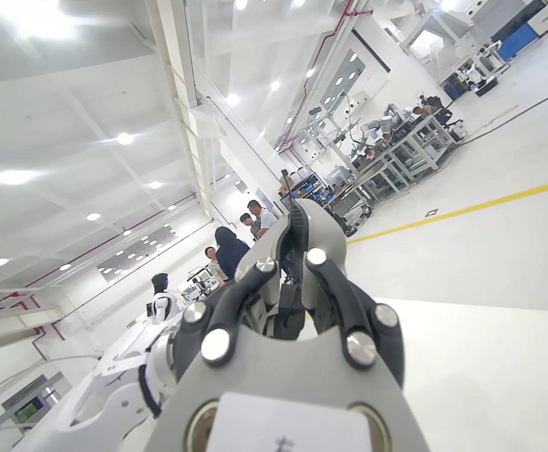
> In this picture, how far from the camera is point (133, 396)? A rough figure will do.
around 0.2 m
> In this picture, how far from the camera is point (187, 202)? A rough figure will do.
around 6.0 m
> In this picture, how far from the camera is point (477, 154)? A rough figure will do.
around 2.6 m
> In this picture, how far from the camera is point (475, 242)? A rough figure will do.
around 1.4 m
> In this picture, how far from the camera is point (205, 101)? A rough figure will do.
around 3.3 m
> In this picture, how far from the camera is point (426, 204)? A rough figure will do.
around 2.4 m
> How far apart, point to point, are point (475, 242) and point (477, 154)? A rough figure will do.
around 2.0 m
